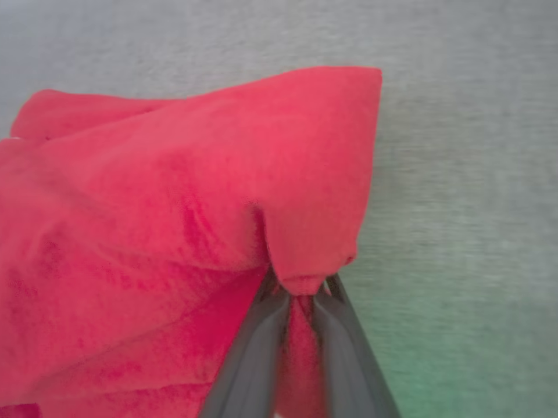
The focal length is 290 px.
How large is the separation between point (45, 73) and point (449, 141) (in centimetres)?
27.5

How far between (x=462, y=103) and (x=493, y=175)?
39mm

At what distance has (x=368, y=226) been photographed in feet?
0.413

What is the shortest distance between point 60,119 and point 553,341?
10.08 inches

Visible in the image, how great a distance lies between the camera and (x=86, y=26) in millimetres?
221

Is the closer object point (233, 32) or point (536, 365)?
point (536, 365)

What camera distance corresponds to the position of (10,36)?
256 mm

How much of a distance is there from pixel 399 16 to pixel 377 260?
13.7cm

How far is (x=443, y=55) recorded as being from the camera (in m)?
0.140

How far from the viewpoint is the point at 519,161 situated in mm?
116

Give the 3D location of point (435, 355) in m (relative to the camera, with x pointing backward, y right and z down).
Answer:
(-0.107, 0.061, 0.057)

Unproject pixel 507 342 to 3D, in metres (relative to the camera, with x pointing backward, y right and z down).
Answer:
(-0.101, 0.087, 0.051)

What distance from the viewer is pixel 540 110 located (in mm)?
120

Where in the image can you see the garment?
(158, 231)

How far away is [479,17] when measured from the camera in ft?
0.461

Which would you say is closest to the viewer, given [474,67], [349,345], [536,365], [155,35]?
[349,345]

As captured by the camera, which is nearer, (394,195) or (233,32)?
(394,195)

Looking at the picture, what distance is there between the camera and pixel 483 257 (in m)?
0.111
